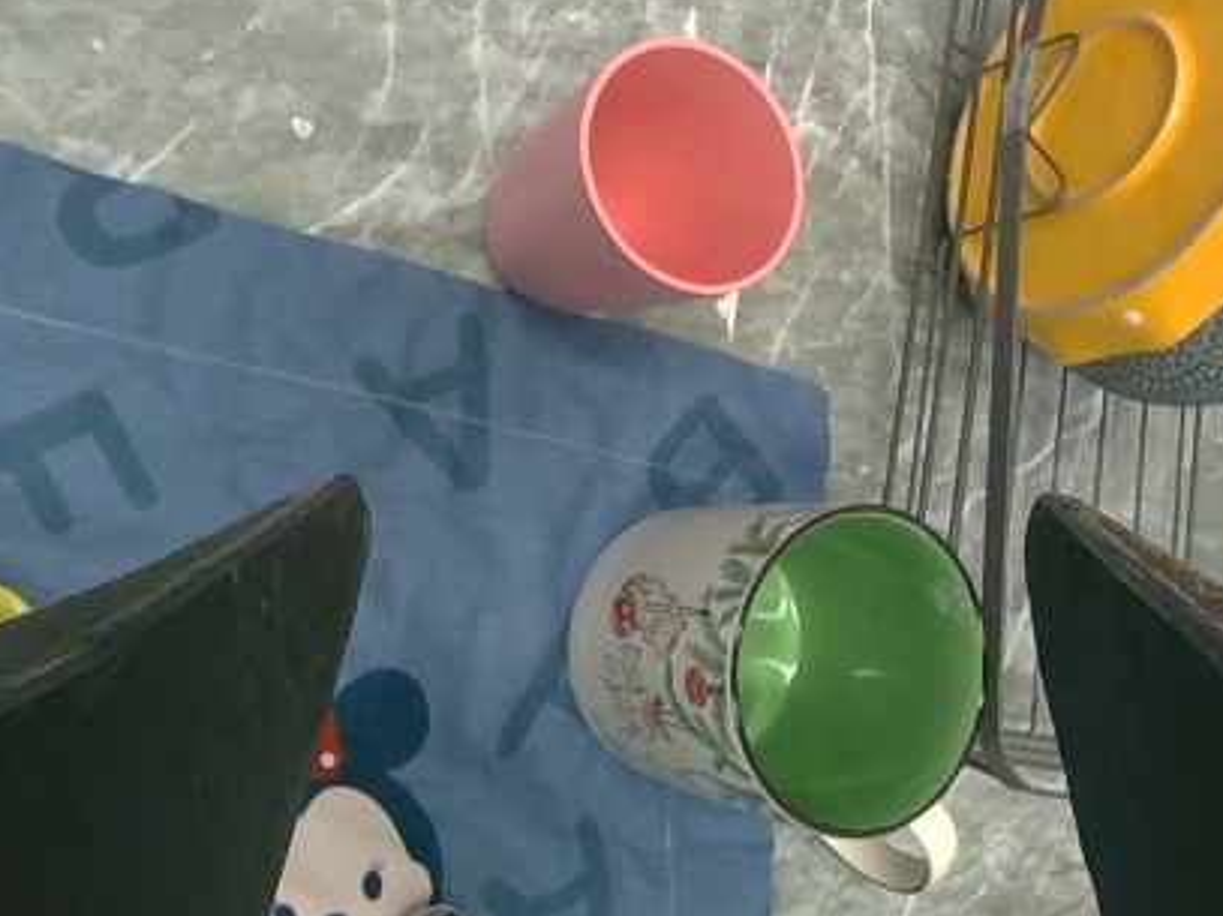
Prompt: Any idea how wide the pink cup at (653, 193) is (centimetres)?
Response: 7.5 centimetres or so.

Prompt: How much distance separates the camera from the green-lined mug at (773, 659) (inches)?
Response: 17.8 inches from the camera.

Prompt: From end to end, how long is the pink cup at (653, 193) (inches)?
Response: Best guess, 4.2 inches.

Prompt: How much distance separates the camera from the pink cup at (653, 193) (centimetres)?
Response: Depth: 41.5 centimetres.

